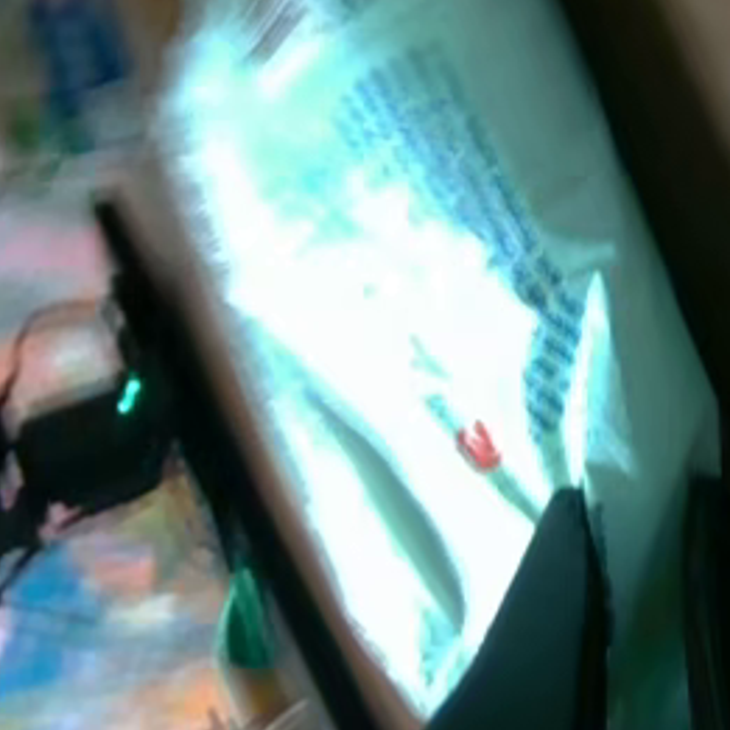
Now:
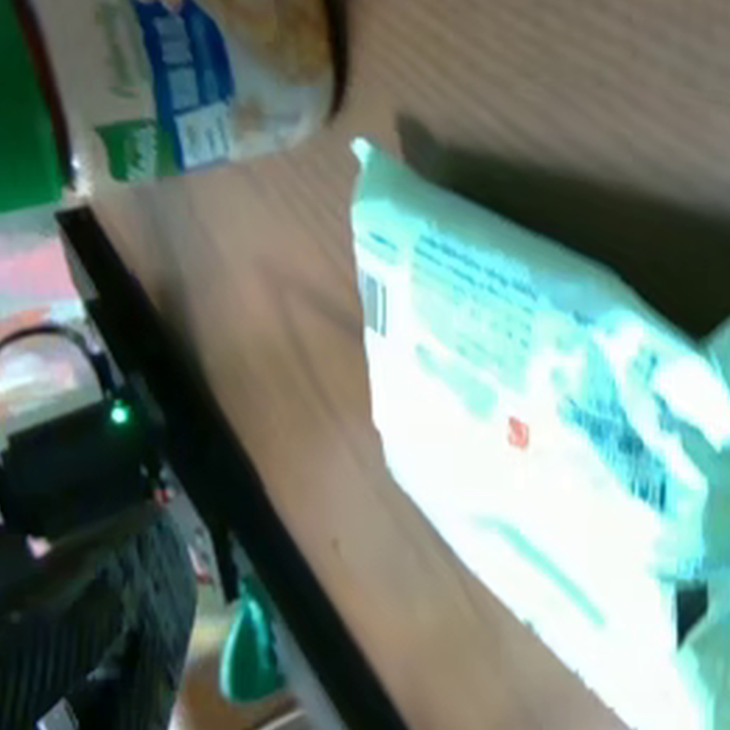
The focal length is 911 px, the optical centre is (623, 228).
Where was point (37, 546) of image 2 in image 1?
[55, 512]
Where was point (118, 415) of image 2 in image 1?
[130, 389]
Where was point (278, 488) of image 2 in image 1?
[268, 463]
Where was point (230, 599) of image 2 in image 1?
[230, 570]
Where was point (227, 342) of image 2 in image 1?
[218, 320]
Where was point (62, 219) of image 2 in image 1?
[95, 200]
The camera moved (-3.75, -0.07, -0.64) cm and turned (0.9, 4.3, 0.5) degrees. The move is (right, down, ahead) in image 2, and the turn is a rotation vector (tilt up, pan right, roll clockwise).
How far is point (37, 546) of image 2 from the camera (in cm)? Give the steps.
Match in image 1: (55, 512)
Lens distortion: too large to triangulate
Depth by eye ≈ 44.7 cm
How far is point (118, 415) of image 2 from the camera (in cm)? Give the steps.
Match in image 1: (130, 389)
Lens distortion: small
Corrected for the turn = (130, 389) rotated by (-0.9, -4.3, -0.5) degrees = (38, 416)
Parallax in x = 38 - 118 = -80 px
Pixels from centre = 38 - 623 = -585 px
Depth = (focal length * move right - pixels from centre * move ahead) / parallax = (911 * (-3.75) - (-585) * (-0.64)) / (-80) = (-3416.25 - 374.4) / (-80) = -3790.65 / (-80) = 47.4 cm
